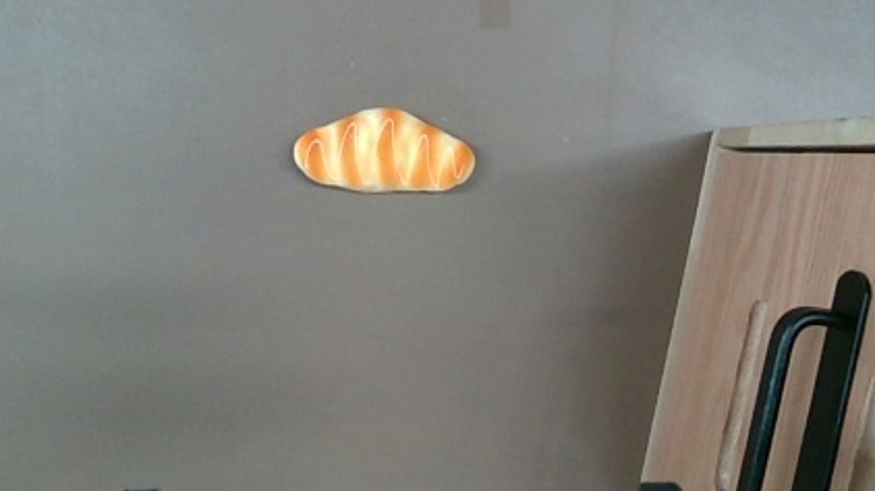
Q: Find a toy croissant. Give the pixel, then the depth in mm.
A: (x=384, y=154), 593mm
